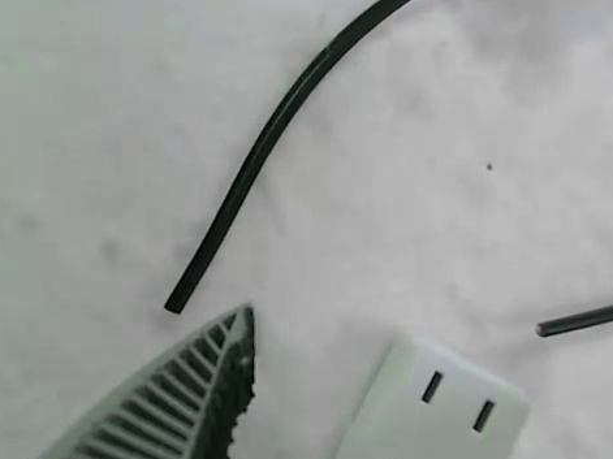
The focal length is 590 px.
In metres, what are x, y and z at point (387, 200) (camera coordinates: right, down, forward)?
(0.019, -0.007, 0.138)

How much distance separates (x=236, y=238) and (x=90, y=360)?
45mm

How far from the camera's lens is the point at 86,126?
13.7cm

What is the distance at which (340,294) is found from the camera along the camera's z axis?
0.138 metres

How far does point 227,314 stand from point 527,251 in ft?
0.231

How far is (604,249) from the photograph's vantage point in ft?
0.459

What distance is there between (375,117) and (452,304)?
4.7cm

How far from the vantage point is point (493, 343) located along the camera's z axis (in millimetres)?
139

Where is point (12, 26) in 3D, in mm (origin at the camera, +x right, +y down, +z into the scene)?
(-70, -48, 136)

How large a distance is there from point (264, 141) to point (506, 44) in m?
0.060

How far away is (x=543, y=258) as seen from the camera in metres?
0.139

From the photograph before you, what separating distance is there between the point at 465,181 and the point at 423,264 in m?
0.021

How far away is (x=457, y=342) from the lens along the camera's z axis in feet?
0.456

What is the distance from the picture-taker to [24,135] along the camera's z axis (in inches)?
5.37

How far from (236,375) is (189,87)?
0.221 ft

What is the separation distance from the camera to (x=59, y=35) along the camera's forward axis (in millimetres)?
136

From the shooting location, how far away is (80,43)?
13.6 centimetres

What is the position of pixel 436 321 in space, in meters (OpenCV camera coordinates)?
(0.030, 0.021, 0.139)
